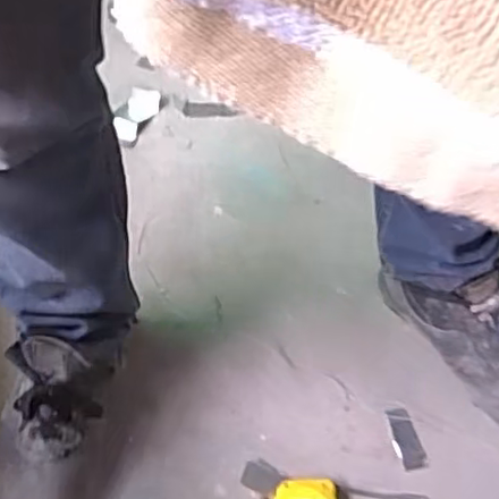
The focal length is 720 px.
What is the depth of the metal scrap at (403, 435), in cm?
79.4
